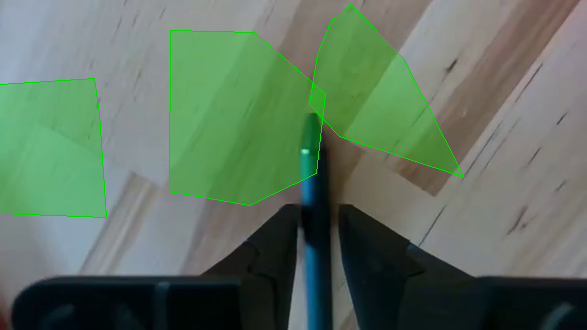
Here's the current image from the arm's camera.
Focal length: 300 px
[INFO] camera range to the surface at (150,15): 0.086 metres
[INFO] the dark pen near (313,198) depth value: 0.098 metres
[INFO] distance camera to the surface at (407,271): 0.059 metres
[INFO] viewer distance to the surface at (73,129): 0.091 metres
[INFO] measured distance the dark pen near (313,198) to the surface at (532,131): 0.084 metres
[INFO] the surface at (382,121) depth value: 0.100 metres
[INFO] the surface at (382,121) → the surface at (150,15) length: 0.079 metres
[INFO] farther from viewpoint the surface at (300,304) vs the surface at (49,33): the surface at (300,304)
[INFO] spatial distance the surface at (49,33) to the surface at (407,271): 0.112 metres
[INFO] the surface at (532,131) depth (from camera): 0.106 metres
